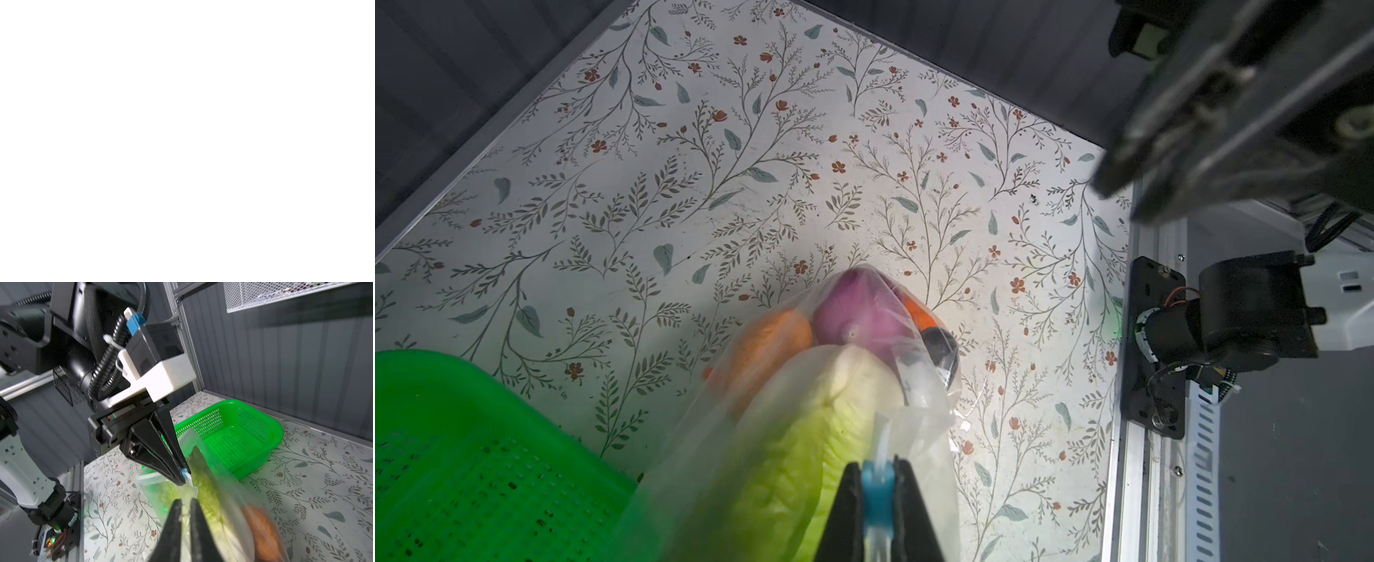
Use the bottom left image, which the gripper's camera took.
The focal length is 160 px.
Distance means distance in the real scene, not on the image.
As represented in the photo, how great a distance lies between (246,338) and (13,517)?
1.096 meters

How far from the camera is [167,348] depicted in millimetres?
108

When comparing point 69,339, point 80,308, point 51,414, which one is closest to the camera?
point 80,308

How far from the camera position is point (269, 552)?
22.7 centimetres

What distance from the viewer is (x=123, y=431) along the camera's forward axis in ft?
0.505

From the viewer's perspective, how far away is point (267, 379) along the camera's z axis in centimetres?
57.6

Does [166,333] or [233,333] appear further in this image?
[233,333]

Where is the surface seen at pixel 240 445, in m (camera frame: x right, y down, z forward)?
(0.175, 0.072, 0.515)

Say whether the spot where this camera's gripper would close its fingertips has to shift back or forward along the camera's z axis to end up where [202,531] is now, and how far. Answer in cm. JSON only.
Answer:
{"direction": "back", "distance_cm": 2.6}

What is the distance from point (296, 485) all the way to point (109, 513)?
527mm

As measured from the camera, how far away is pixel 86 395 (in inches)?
7.15

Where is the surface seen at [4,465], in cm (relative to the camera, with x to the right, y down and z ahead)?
(-38.3, 8.5, 33.3)

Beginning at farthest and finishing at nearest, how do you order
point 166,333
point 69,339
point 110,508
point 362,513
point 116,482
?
point 116,482 → point 110,508 → point 362,513 → point 69,339 → point 166,333

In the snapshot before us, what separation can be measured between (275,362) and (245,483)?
1.240ft

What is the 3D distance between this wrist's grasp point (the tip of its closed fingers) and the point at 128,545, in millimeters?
414

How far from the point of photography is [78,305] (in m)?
0.148

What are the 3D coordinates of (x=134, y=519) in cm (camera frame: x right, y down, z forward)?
(-14.8, 25.6, 44.8)

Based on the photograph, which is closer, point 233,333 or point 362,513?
point 362,513

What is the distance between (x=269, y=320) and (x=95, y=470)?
828 mm

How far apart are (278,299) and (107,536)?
0.664 m

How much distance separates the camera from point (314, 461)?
404mm

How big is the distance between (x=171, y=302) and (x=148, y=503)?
2.646 feet

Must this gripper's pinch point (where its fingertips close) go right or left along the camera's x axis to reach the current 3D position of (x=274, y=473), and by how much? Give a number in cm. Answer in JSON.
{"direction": "right", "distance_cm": 23.2}

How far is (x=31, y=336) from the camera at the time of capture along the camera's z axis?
166 millimetres

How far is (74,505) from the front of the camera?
0.548 metres

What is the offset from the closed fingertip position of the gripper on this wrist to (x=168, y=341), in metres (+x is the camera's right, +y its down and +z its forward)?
(-0.011, -0.102, 0.015)

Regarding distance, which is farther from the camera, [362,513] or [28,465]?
[28,465]
